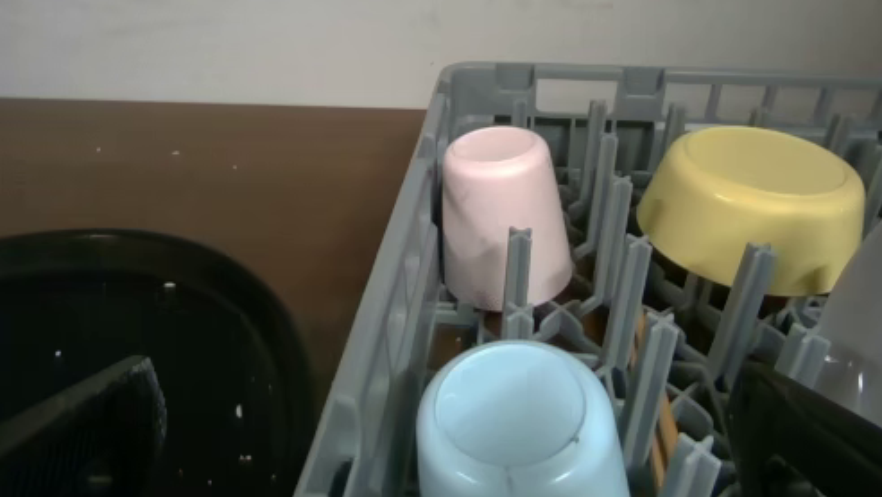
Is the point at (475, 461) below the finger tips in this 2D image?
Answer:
Yes.
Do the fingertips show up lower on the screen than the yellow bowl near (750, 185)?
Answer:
Yes.
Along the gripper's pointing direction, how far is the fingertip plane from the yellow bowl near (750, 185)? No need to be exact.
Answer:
194 millimeters in the pointing direction.
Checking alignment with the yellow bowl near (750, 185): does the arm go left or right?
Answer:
Going by the photo, right.
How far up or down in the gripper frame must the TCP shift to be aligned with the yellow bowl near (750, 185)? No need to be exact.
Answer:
Go 55 millimeters down.
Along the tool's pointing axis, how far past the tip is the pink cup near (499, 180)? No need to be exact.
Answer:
Still 198 millimeters.
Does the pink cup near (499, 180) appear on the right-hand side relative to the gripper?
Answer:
Yes.
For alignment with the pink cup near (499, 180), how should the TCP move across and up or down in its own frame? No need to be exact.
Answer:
Move the gripper 31 millimeters right and 54 millimeters down.
